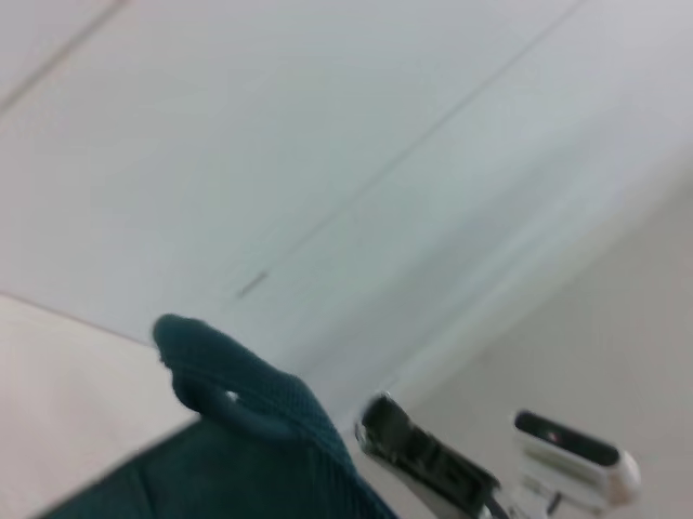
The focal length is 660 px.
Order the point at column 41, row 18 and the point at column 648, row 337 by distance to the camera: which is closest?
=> point at column 41, row 18
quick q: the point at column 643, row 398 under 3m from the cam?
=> Yes.
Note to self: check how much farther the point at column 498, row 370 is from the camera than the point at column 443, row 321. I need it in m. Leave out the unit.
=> 0.33
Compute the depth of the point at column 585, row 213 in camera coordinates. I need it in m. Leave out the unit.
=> 1.33
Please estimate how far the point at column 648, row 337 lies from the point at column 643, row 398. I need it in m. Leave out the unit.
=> 0.15
